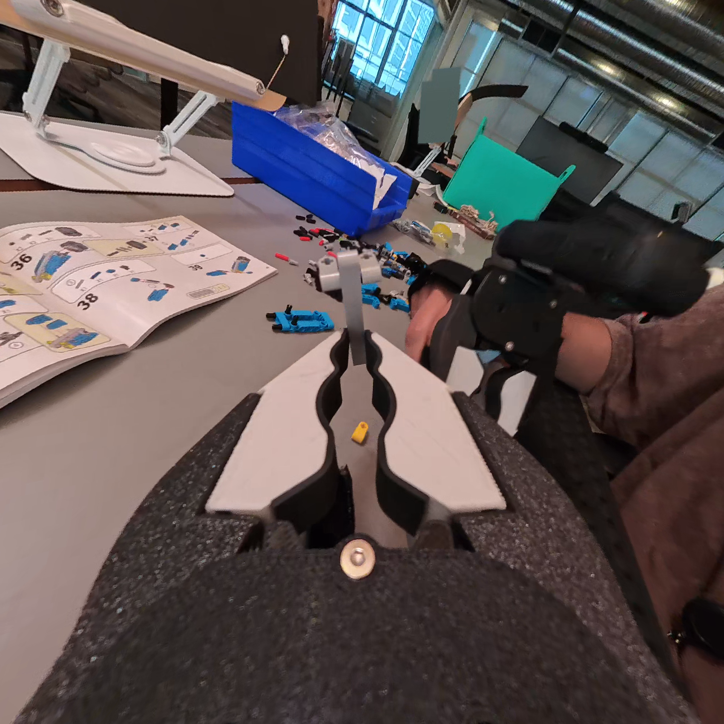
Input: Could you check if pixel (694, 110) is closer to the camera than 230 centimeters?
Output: no
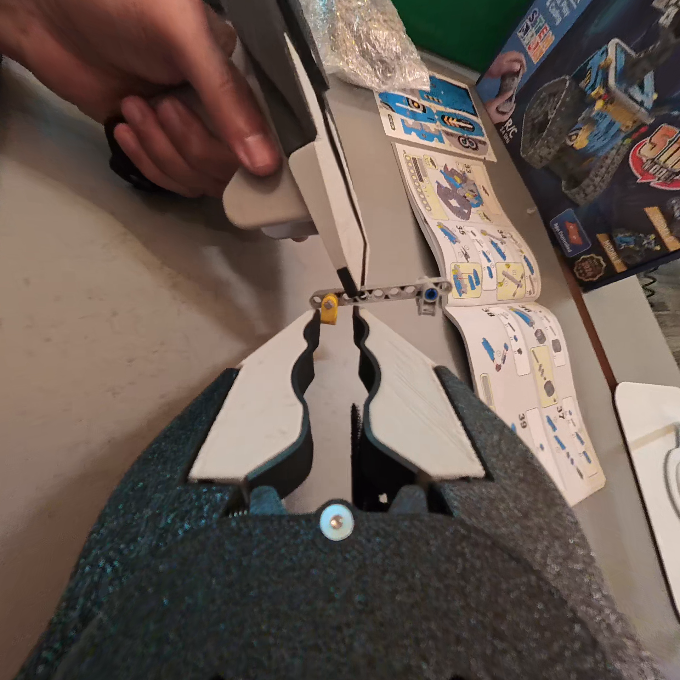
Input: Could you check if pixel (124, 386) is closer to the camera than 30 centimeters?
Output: yes
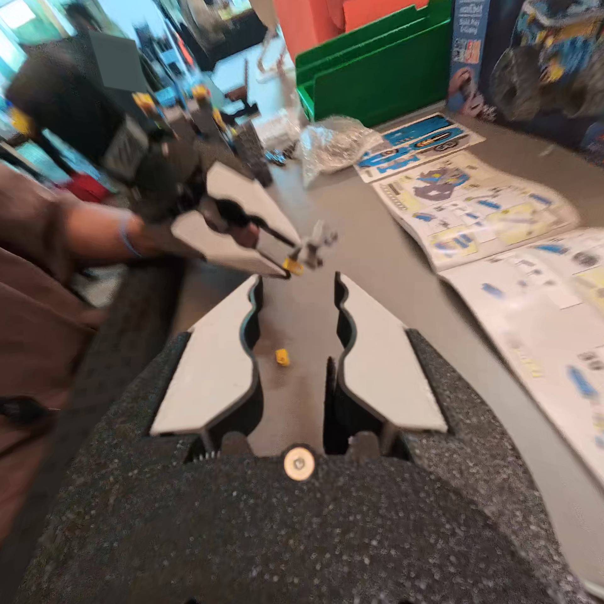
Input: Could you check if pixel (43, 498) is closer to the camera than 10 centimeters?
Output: no
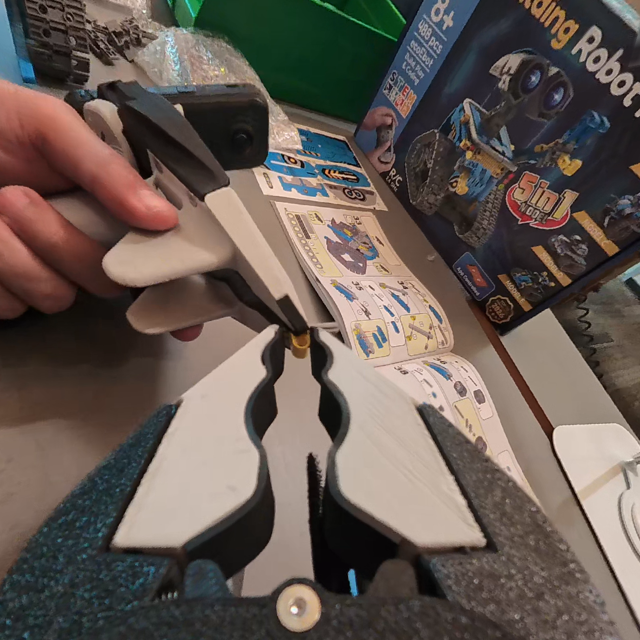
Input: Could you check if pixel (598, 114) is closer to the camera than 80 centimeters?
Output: yes
